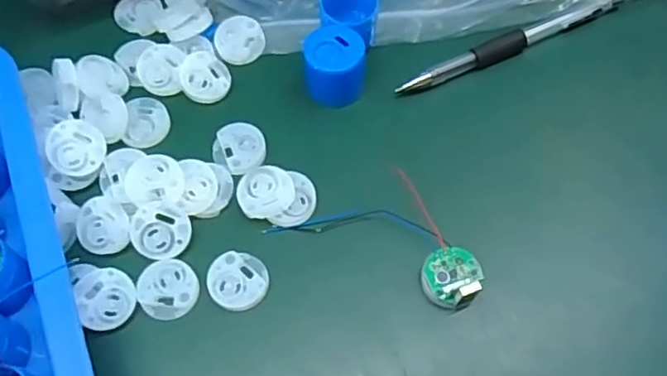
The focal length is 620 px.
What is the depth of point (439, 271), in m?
0.267
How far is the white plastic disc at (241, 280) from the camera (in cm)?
27.3
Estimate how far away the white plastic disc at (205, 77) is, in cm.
31.8
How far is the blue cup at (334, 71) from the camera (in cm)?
30.8
